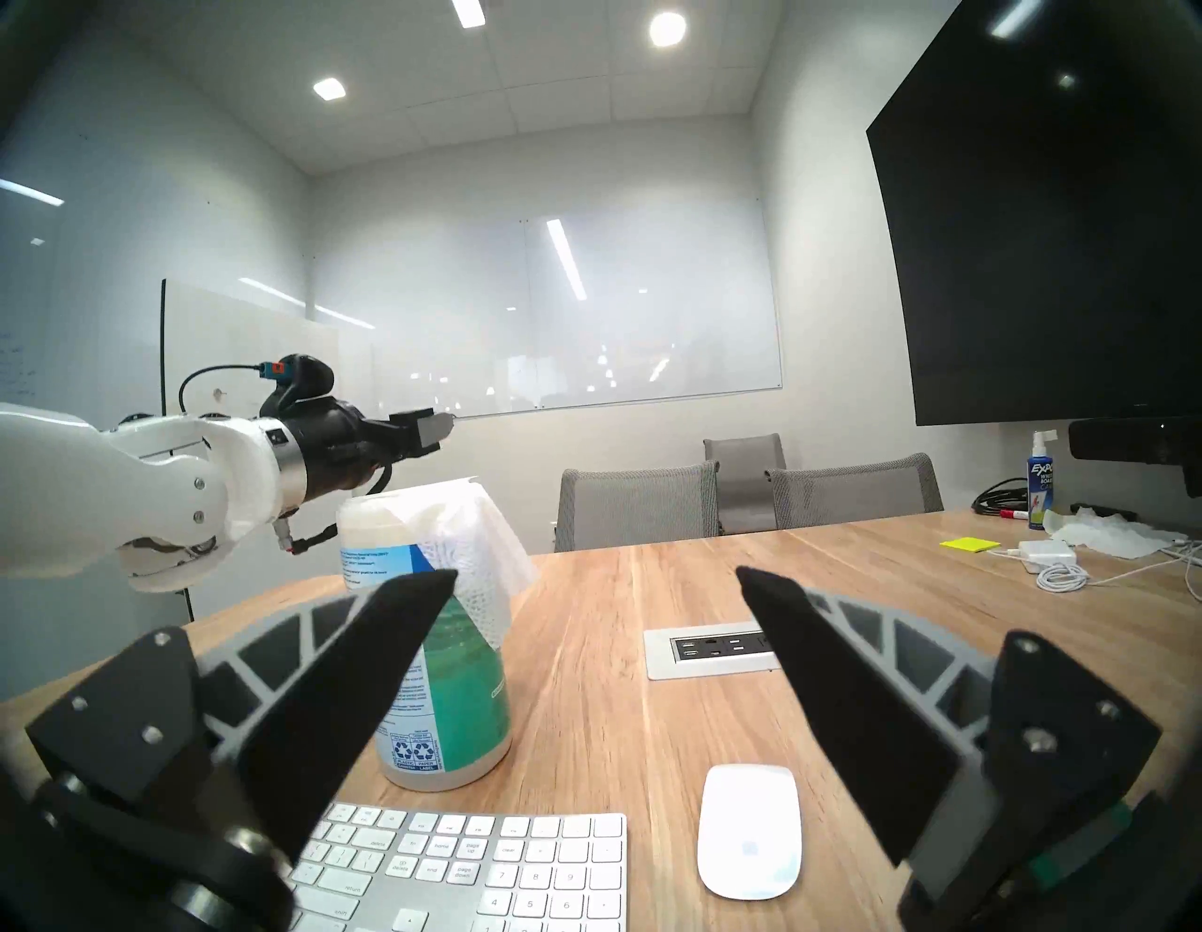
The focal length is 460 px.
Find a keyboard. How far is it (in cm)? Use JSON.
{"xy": [377, 868], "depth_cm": 21.4}
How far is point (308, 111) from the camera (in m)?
2.22
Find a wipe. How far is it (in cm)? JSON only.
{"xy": [452, 522], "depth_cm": 29.7}
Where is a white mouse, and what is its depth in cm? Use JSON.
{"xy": [749, 833], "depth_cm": 22.2}
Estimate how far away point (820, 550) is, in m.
0.84
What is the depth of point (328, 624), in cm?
7.7
